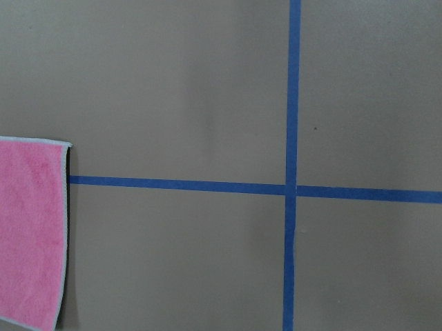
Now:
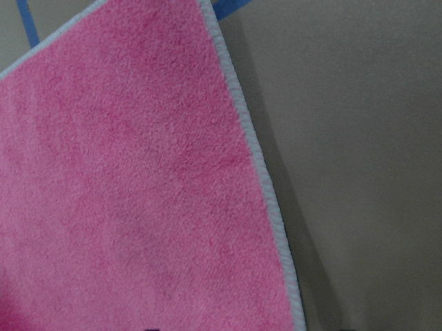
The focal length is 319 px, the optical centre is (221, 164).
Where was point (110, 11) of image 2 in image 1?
[30, 148]
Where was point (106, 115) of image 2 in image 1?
[15, 193]
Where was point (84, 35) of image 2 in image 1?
[16, 150]
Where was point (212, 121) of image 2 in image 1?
[54, 223]
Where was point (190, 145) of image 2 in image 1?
[43, 228]
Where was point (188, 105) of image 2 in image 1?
[48, 211]
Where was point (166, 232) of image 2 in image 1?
[25, 257]
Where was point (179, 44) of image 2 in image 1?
[52, 184]
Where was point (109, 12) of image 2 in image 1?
[29, 149]
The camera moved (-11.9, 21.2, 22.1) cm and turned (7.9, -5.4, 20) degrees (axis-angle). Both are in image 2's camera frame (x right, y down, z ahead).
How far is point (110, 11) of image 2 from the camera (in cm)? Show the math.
In image 1: (30, 148)
Lens distortion: small
Without the rotation = (30, 148) rotated by (-7.9, 5.4, -20) degrees = (79, 250)
Parallax in y = 250 − 11 = 239 px
Pixels from centre = 250 − 164 = 86 px
Depth = (focal length × move down − pixels from centre × move ahead) ÷ parallax = (319 × 21.2 − 86 × 22.1) ÷ 239 = (6762.8 − 1900.6) ÷ 239 = 4862.2 ÷ 239 = 20.3 cm
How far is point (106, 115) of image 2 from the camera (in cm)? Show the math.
In image 1: (15, 193)
Lens distortion: small
Without the rotation = (15, 193) rotated by (-7.9, 5.4, -20) degrees = (77, 298)
Parallax in y = 298 − 115 = 183 px
Pixels from centre = 298 − 164 = 134 px
Depth = (focal length × move down − pixels from centre × move ahead) ÷ parallax = (319 × 21.2 − 134 × 22.1) ÷ 183 = (6762.8 − 2961.4) ÷ 183 = 3801.4 ÷ 183 = 20.8 cm
